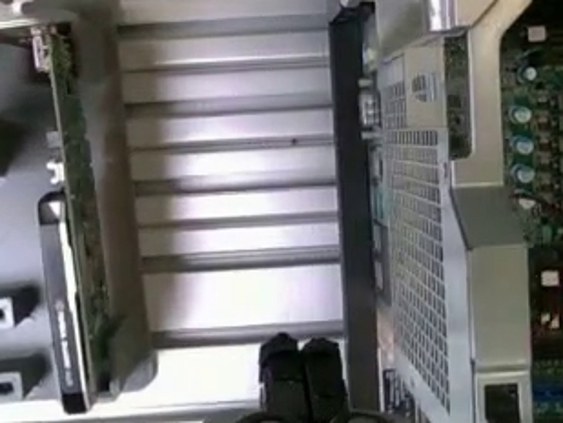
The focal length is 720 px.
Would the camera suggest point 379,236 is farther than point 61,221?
Yes

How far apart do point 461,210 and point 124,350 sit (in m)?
0.198

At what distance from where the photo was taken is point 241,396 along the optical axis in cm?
38.0

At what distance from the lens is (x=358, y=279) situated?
0.359 metres

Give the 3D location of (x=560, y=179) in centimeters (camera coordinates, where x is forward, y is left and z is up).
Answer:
(35.7, -13.6, 1.6)

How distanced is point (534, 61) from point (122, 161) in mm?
210

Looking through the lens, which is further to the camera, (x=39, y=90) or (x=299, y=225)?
(x=299, y=225)

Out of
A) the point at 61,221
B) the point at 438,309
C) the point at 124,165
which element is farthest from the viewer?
the point at 124,165

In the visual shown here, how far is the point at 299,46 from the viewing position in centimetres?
36.2

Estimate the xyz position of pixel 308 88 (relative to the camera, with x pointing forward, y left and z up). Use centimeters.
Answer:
(36.5, -1.4, 6.3)

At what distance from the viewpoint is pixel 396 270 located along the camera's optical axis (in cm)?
31.0

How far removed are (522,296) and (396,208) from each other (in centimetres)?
9.8

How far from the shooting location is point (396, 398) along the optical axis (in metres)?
0.337

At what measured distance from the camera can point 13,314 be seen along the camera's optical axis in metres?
0.338

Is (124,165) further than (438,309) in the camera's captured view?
Yes

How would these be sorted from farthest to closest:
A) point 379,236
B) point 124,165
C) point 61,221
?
1. point 124,165
2. point 379,236
3. point 61,221

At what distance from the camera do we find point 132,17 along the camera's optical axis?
14.09 inches

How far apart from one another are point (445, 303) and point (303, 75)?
169 millimetres

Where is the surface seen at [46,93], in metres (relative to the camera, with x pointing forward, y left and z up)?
(0.348, 0.117, 0.058)

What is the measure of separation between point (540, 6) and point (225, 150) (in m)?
0.167

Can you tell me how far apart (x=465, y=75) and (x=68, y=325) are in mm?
180

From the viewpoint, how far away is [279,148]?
36.8 cm

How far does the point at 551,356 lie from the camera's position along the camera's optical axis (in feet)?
1.191
